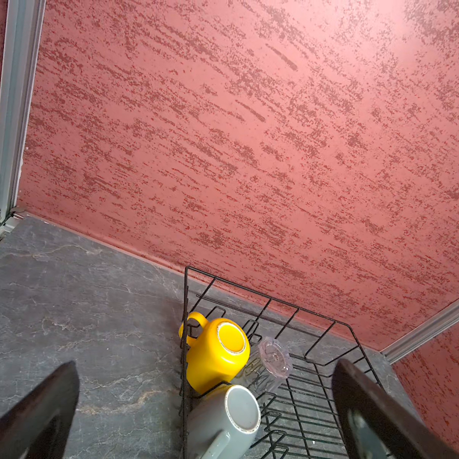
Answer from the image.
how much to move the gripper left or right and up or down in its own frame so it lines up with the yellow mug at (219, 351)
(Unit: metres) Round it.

To line the gripper up with the yellow mug at (219, 351) in its own frame, it should move 0.02m to the right and 0.24m down.

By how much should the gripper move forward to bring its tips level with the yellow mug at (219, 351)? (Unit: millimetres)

201mm along the approach axis.

